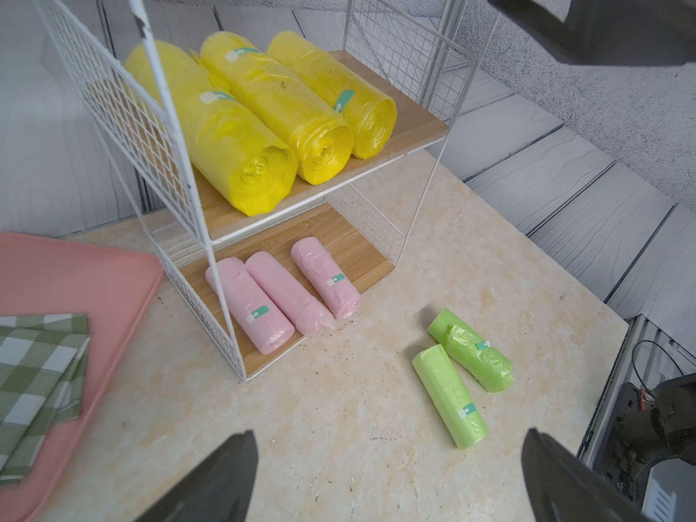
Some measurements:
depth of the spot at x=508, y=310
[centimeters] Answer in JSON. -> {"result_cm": 52.3}
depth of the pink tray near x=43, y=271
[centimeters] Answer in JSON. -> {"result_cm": 42.3}
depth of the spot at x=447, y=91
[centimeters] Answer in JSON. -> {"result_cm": 72.4}
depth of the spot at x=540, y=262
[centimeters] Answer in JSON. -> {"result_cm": 62.2}
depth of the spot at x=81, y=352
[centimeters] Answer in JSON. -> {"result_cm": 36.9}
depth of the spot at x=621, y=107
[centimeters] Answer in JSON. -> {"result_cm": 50.0}
